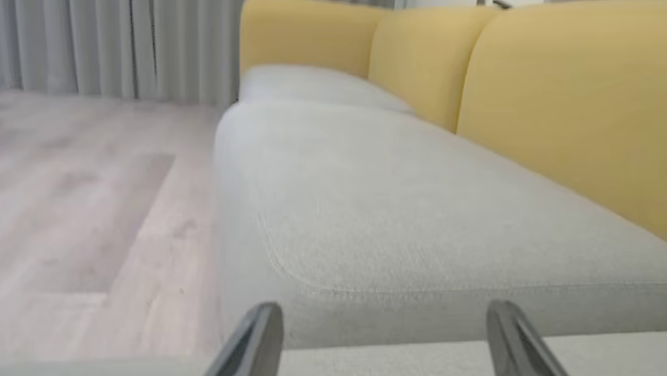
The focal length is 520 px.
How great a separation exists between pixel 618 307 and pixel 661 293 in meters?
0.067

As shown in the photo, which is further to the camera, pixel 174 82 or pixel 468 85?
pixel 174 82

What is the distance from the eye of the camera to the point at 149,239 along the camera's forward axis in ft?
4.505

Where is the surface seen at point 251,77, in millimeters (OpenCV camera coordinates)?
(-322, -434, 2229)

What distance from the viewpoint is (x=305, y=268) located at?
1.618 ft

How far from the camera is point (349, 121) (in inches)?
44.76

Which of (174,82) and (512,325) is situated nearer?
(512,325)

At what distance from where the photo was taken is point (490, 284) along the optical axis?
49.6 cm

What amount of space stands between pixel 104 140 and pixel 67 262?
1.239 metres

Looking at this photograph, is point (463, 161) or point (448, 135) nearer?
point (463, 161)

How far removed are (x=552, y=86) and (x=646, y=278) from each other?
625 millimetres

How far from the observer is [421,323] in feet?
1.525

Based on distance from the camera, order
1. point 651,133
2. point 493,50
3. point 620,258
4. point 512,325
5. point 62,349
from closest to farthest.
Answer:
point 512,325
point 620,258
point 651,133
point 62,349
point 493,50

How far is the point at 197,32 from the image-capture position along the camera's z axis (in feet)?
11.193

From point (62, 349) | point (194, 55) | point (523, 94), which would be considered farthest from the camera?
point (194, 55)

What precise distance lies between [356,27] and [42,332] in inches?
83.33

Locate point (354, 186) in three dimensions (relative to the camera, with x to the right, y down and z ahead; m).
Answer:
(0.028, 0.000, 0.668)

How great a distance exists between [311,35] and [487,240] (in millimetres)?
2305

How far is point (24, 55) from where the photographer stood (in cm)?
327.9

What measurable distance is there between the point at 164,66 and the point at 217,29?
396 mm

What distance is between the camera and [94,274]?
3.809 feet

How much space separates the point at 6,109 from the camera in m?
2.738

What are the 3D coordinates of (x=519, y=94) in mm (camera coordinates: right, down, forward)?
(430, -215, 1215)
